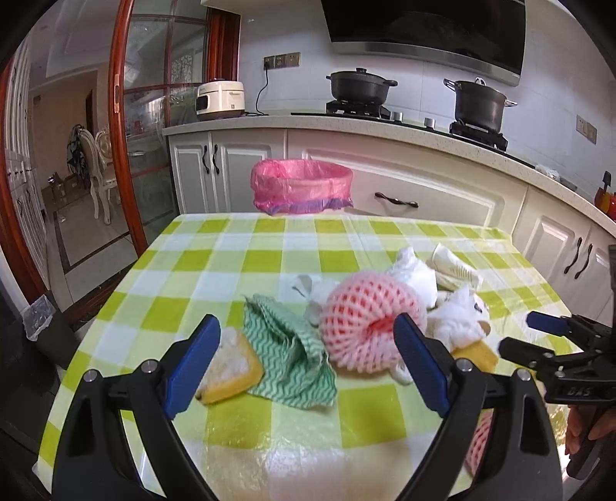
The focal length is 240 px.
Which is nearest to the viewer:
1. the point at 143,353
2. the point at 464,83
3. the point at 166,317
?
the point at 143,353

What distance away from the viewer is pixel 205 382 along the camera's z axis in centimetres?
15.5

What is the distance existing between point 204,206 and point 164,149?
54.0 centimetres

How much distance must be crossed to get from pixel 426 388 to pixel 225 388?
0.150 metres

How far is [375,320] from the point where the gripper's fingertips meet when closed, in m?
0.071

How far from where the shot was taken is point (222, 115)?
3.434ft

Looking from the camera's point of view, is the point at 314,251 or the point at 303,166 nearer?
the point at 314,251

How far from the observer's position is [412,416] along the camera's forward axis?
157 millimetres

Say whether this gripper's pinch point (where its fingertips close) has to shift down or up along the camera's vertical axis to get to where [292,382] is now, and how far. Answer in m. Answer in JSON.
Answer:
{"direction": "down", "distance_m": 0.073}

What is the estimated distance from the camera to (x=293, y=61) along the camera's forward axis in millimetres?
1027

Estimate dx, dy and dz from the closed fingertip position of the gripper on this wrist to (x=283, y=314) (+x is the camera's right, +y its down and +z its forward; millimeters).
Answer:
(-21, 20, 79)

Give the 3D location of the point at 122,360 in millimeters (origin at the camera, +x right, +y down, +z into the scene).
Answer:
(-201, 116, 181)

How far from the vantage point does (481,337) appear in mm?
177

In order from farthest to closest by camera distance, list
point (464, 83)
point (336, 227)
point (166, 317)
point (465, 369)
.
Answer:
point (464, 83)
point (336, 227)
point (166, 317)
point (465, 369)

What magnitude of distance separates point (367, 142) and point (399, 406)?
23.82 inches

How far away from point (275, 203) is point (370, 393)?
0.400 m

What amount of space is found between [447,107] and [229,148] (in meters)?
0.998

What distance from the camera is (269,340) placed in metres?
0.219

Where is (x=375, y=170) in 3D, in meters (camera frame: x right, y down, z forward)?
(0.191, -0.232, 0.618)

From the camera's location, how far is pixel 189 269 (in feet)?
1.051

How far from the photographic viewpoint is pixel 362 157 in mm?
615

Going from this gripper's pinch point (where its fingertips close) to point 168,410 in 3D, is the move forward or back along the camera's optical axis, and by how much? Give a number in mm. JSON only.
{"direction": "back", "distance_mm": 76}

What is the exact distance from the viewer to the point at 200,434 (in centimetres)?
13.8

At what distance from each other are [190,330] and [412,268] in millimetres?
251

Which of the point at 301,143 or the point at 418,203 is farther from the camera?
the point at 301,143

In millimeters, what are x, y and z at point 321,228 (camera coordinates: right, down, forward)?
(26, -46, 436)

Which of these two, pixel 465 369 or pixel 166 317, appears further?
pixel 166 317
